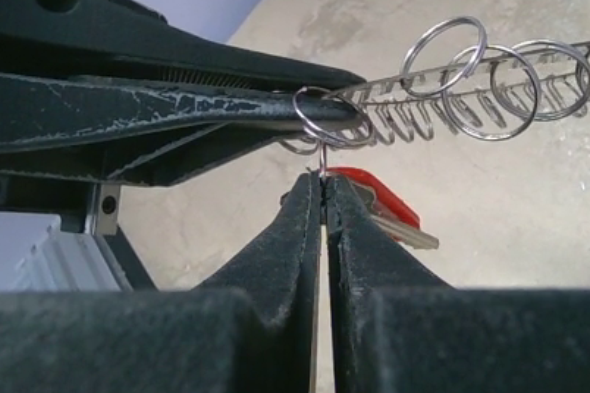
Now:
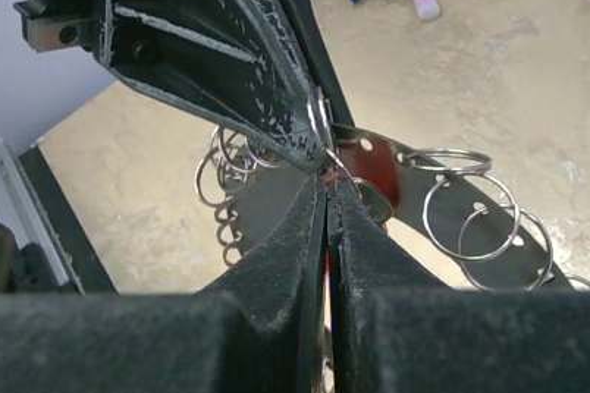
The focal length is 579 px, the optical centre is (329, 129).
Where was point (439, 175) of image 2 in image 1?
moved
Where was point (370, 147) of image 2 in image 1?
moved
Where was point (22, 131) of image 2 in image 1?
hidden
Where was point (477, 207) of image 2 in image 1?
moved
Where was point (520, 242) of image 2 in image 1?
moved
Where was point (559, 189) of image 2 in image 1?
out of view
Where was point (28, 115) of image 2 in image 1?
hidden
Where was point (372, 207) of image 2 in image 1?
on the gripper
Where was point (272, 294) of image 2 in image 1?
on the gripper
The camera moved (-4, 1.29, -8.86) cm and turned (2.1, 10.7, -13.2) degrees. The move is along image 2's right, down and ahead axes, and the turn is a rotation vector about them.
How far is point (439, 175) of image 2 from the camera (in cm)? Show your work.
In image 1: it moved, so can't triangulate
Depth by eye ~ 14.3 cm
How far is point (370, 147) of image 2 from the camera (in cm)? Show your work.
In image 1: it moved, so can't triangulate
Depth by eye ~ 15.6 cm
